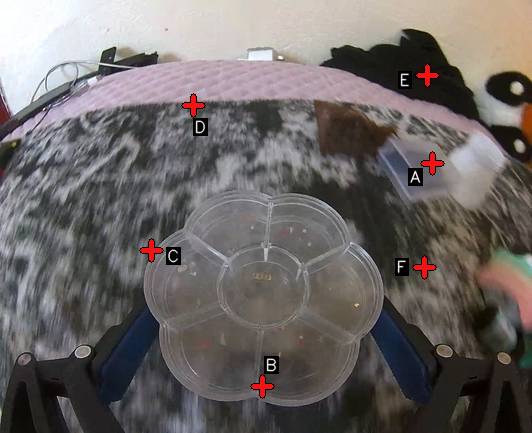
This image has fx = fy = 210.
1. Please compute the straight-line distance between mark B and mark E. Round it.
22 inches.
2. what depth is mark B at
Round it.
3 inches.
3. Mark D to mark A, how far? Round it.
10 inches.
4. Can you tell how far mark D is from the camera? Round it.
8 inches.
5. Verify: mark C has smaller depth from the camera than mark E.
Yes.
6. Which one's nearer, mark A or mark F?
Mark F.
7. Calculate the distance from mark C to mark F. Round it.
7 inches.
